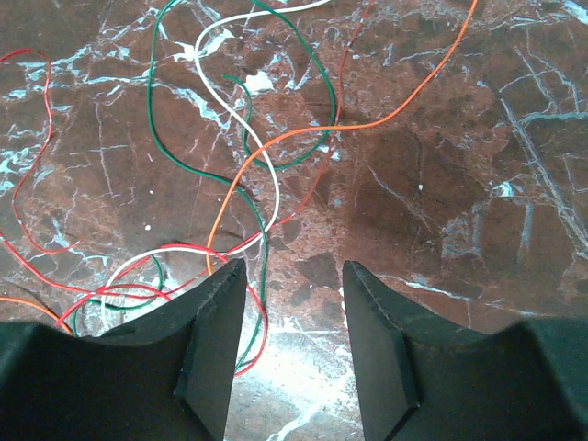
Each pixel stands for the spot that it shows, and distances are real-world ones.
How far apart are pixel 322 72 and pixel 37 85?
0.201m

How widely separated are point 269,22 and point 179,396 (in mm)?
231

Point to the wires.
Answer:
[273,167]

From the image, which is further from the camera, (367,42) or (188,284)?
(188,284)

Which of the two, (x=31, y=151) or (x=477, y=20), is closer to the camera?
(x=477, y=20)

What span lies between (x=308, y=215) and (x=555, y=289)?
0.161 meters

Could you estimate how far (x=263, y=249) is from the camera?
24.0cm

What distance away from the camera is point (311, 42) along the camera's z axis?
0.230m

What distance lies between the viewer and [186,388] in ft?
0.237

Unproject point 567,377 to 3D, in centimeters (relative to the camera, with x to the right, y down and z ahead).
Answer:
(2.4, 1.3, 3.1)

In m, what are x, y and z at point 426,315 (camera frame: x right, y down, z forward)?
(0.031, 0.022, 0.086)

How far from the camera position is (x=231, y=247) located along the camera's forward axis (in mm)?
242

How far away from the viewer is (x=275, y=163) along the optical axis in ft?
0.776

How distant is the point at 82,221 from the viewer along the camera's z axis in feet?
0.829

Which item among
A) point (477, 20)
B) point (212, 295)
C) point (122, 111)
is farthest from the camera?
point (122, 111)

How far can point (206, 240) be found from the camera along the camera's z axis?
0.800ft

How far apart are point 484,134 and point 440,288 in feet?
0.327

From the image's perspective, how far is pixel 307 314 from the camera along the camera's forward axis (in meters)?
0.239
